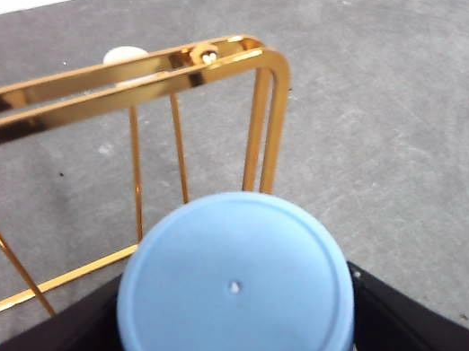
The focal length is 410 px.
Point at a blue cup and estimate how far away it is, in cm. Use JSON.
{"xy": [237, 300], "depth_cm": 9.3}
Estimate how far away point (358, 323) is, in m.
0.12
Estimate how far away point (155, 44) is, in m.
0.46
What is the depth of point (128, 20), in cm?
48.7
